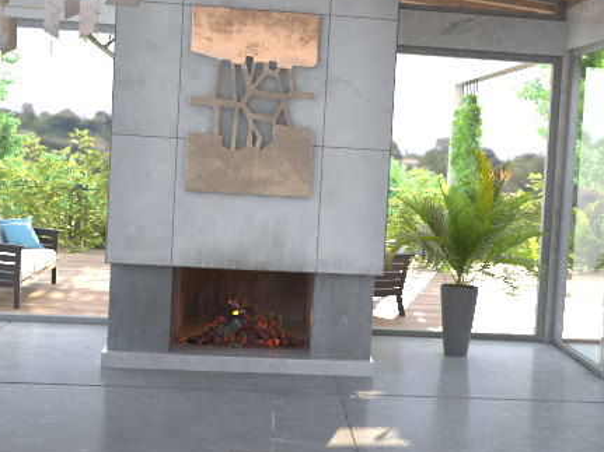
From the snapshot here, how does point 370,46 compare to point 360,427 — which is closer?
point 360,427

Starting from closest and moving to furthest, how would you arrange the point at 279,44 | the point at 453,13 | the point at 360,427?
1. the point at 360,427
2. the point at 279,44
3. the point at 453,13

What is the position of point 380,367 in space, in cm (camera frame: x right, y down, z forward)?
(62, 112, 979)

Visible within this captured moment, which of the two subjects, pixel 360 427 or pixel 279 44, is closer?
pixel 360 427

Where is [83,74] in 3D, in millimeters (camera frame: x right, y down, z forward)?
(-1924, -1342, 11290)

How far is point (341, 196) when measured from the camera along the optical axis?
365 inches

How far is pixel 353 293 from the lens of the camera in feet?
31.0

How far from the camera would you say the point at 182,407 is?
801cm

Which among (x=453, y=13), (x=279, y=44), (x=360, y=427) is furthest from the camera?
(x=453, y=13)

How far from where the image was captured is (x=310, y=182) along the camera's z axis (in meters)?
9.22

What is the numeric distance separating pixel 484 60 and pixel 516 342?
2.63 metres

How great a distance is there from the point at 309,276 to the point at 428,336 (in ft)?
5.11

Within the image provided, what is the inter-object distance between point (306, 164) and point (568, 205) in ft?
10.2

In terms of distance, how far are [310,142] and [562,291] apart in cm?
330

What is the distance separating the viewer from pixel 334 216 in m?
9.29

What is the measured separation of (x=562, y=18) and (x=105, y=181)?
4.42 m

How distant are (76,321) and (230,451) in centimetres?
476

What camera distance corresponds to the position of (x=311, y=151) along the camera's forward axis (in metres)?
9.21

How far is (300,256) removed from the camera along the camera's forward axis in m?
9.30

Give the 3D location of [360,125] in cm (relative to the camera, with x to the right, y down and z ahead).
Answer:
(44, -75, 925)

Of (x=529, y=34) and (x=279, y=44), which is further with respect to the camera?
(x=529, y=34)

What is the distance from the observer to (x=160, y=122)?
9202 mm

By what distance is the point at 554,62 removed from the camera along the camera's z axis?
447 inches
